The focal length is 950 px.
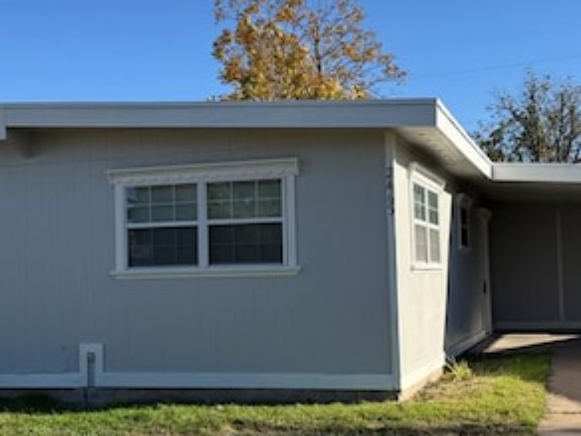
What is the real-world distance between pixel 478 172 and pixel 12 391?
629 cm

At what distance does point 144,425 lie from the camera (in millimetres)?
8487

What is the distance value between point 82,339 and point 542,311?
10.4 meters

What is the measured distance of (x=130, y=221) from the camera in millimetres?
10146

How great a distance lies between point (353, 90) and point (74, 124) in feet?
71.3

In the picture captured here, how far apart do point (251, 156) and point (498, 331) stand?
958 centimetres

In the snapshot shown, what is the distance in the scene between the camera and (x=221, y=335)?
983 centimetres

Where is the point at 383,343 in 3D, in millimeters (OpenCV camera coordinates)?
(902, 1224, 9281)

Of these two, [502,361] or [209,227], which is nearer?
[209,227]

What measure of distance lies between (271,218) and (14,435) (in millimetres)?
3234

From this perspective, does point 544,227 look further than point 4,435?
Yes

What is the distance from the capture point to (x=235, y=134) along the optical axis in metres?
9.76

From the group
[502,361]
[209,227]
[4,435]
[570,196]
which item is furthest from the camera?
[570,196]

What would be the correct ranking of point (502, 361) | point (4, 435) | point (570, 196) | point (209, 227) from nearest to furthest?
point (4, 435)
point (209, 227)
point (502, 361)
point (570, 196)

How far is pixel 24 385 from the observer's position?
10.5m

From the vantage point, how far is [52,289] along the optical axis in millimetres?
10421

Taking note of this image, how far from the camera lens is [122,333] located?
401 inches

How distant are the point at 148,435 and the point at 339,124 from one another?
337cm

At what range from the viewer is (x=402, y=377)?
935cm

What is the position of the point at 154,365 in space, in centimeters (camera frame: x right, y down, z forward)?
(-144, 156, 1006)

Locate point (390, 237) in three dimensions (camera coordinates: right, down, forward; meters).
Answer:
(0.97, 0.19, 9.23)

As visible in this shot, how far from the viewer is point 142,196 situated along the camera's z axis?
1013cm
